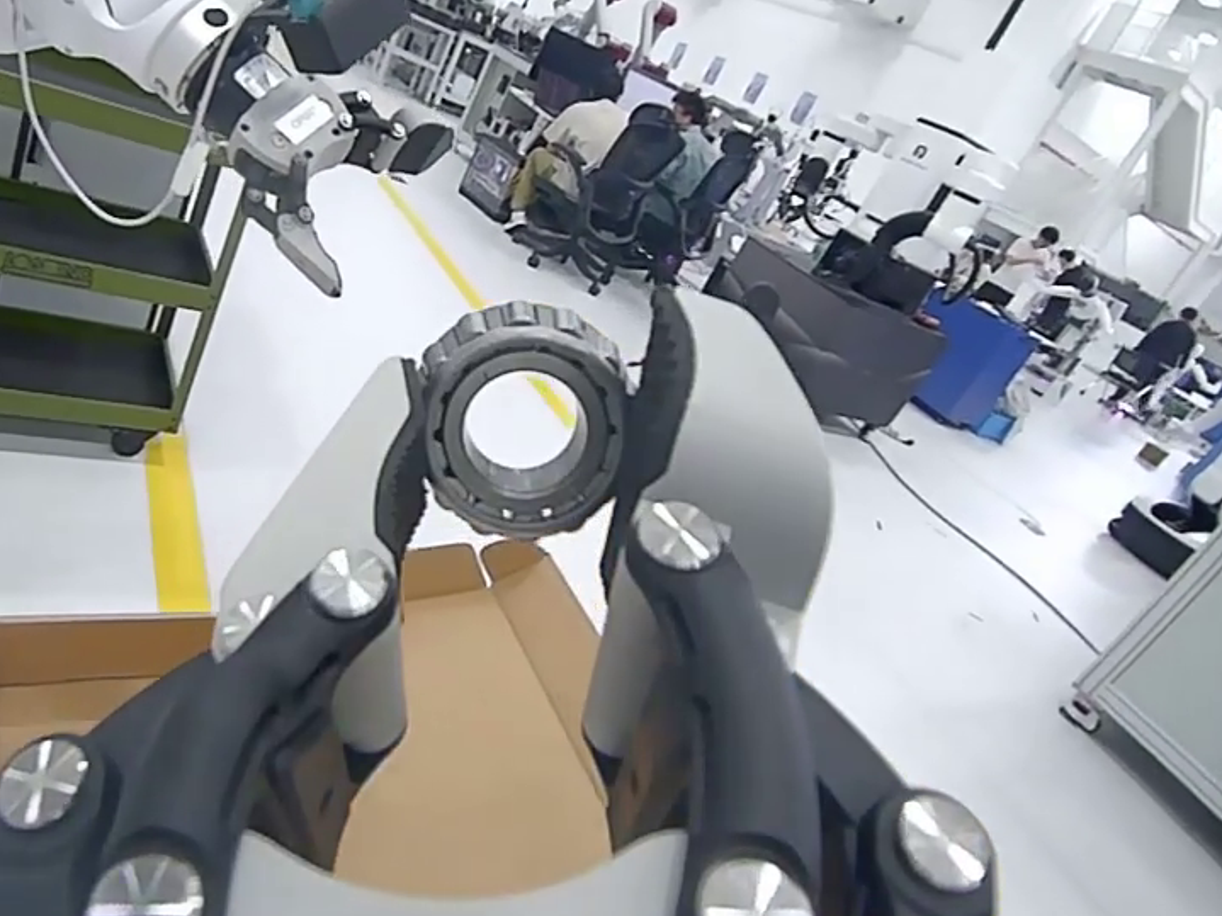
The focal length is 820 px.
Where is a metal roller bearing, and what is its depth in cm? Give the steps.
Location: (524, 335)
Opposite edges: (518, 301), (536, 537)
Apparent size = sqrt((536 - 518)^2 + (537 - 301)^2) = 237 px
Physical size ≈ 3.7 cm
Distance from the camera = focal length * physical size / apparent size = 820 * 3.7 / 237 = 12.8 cm
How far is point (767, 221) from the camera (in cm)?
418.5
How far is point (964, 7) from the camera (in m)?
5.98
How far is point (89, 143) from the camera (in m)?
1.62
